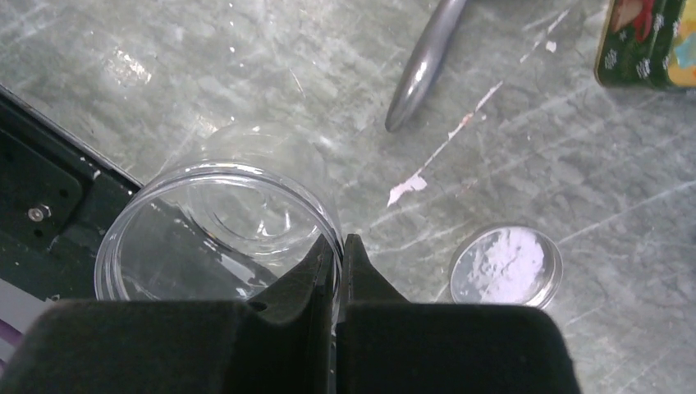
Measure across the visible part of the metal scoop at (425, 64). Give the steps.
Physical size ≈ 1.7 cm
Opposite edges: (409, 57), (438, 71)
Size in the image = √((438 - 409)² + (71 - 57)²) = 32 px
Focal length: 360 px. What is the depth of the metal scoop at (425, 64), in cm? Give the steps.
Distance = focal length · physical size / size in the image = 360 · 1.7 / 32 = 19.1 cm
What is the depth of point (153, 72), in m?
0.234
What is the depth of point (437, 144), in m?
0.251
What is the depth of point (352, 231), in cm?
27.2
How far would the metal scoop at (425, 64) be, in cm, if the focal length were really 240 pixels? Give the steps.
Distance = focal length · physical size / size in the image = 240 · 1.7 / 32 = 12.8 cm
